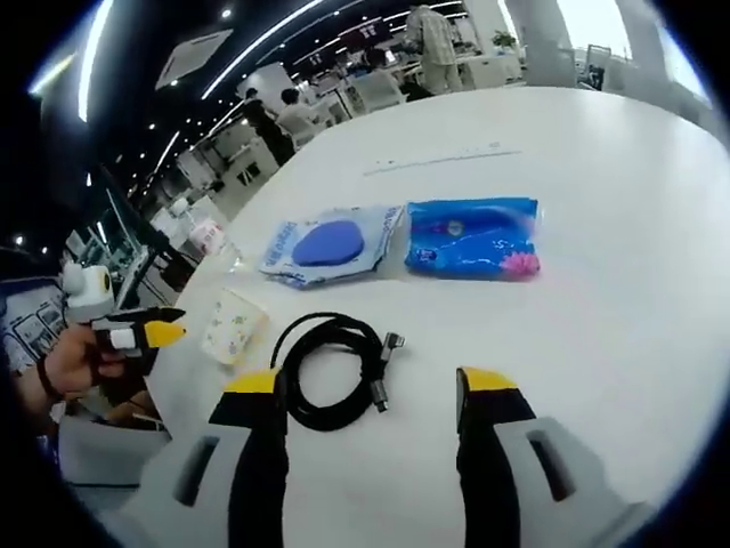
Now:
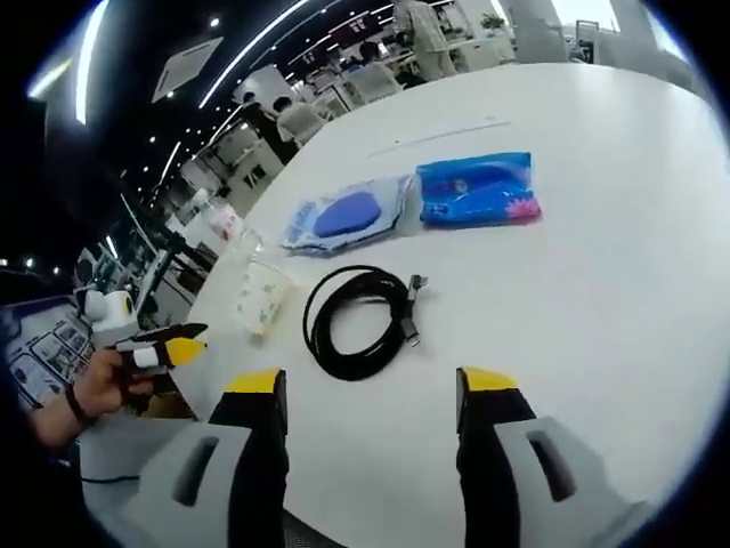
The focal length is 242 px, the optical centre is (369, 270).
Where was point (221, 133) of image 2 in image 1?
[221, 126]
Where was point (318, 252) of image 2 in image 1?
[295, 283]
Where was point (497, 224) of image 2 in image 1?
[490, 279]
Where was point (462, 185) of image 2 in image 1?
[456, 228]
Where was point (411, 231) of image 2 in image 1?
[394, 274]
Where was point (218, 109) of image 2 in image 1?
[220, 101]
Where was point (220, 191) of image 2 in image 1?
[214, 184]
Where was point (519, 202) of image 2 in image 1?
[517, 256]
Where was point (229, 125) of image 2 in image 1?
[230, 119]
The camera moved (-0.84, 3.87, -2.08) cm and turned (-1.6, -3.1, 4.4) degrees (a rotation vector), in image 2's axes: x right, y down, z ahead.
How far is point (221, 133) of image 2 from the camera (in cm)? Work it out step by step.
In image 1: (221, 126)
Lens distortion: too large to triangulate
Estimated depth: about 409.2 cm
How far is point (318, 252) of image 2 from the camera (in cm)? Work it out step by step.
In image 1: (295, 283)
Lens distortion: small
Corrected for the turn = (295, 283) rotated by (1.6, 3.1, -4.4) degrees = (310, 281)
Disparity in y = 281 - 252 = 29 px
Pixels from centre = 281 - 270 = 11 px
Depth = (focal length * move down - pixels from centre * move ahead) / disparity = (242 * 3.87 - 11 * (-2.08)) / 29 = (936.54 - (-22.88)) / 29 = 959.42 / 29 = 33.1 cm
